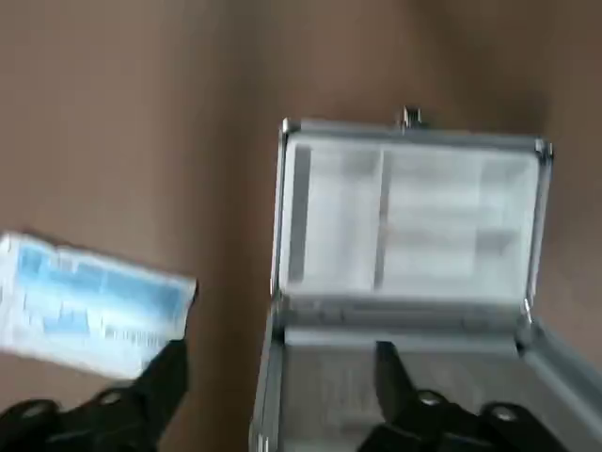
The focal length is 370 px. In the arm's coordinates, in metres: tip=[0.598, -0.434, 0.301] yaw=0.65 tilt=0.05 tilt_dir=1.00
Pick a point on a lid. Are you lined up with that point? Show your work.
Lid: at (398, 216)
Spot straight below the gripper: (287, 264)
Gap right in the picture ~ 0.107 m
Gap up in the picture ~ 0.043 m
Picture right, in the arm's axes = (cos(yaw), sin(yaw)) = (cos(0.65), sin(0.65)) = (0.796, 0.605)
Picture up, in the arm's axes = (-sin(yaw), cos(yaw)) = (-0.605, 0.796)
Move = gap right * picture right + gap up * picture up = 0.107 * (0.796, 0.605) + 0.043 * (-0.605, 0.796) = (0.059, 0.099) m
New position = tip + move = (0.598, -0.434) + (0.059, 0.099) = (0.657, -0.335) m
Distance to move = sqrt(0.059**2 + 0.099**2) = 0.115 m
Lined up (within 0.02 m)? 0.115 >= 0.02, so no
